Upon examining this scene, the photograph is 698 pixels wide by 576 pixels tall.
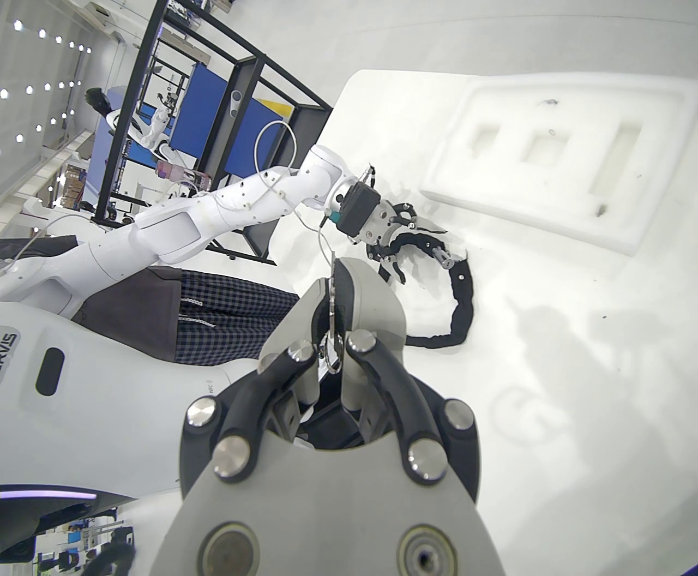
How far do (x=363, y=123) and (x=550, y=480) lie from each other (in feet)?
2.554

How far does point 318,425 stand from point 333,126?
963mm

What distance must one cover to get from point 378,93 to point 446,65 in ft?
3.250

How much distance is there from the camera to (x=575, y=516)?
0.277 meters

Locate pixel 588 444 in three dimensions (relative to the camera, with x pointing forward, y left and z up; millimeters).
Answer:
(286, -297, -203)

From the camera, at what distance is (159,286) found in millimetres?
817

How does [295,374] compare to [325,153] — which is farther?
[325,153]

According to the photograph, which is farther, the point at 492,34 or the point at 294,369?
the point at 492,34

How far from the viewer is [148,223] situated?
0.455 m

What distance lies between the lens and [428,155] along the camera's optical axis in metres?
0.508

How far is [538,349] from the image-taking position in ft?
1.119

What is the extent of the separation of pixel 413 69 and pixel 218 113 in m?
1.088

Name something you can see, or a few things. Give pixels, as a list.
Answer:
- thin metal key (331, 306)

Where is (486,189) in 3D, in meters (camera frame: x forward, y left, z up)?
(0.392, -0.219, 0.135)

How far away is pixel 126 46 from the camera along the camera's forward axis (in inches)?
167.76

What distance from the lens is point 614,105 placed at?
28.9 cm

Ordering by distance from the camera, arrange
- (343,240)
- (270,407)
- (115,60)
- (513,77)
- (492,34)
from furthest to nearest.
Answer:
(115,60)
(492,34)
(343,240)
(513,77)
(270,407)

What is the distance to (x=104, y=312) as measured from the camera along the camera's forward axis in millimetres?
687
